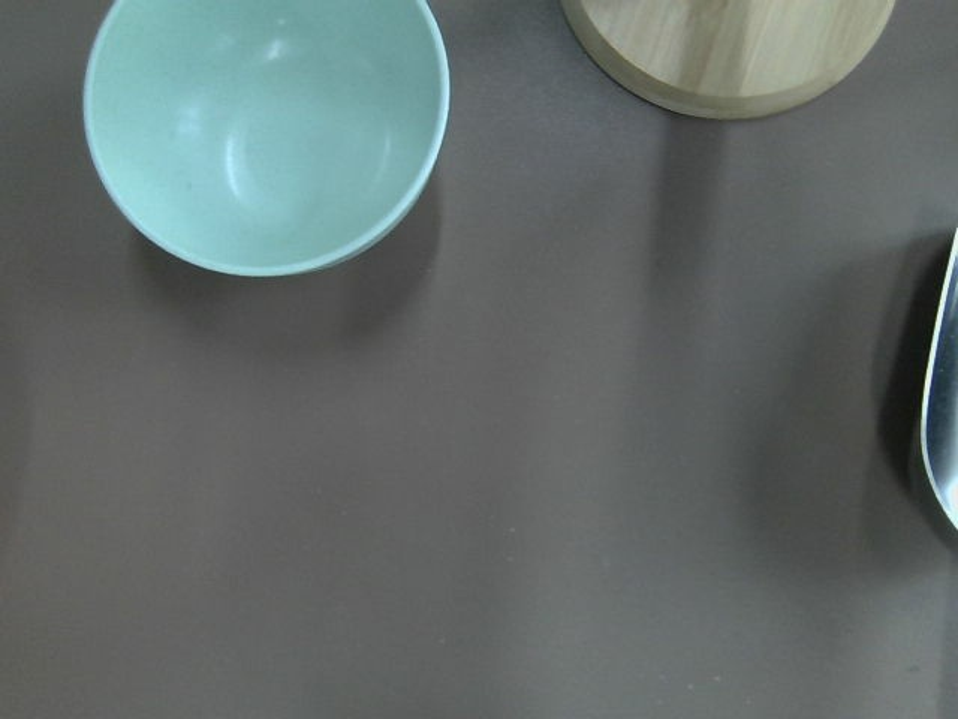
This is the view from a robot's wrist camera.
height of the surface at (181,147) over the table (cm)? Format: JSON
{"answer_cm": 2.2}
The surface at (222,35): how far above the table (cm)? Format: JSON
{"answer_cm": 2.7}
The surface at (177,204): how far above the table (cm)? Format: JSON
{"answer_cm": 3.3}
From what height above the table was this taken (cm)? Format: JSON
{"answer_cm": 29.7}
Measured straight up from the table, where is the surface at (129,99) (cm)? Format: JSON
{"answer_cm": 4.4}
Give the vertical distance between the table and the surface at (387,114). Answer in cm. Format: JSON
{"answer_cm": 1.6}
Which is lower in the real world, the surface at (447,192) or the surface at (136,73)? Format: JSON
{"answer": "surface at (447,192)"}
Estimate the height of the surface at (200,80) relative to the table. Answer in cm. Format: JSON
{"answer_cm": 2.2}
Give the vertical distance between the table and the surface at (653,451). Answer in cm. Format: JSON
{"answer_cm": 0.0}
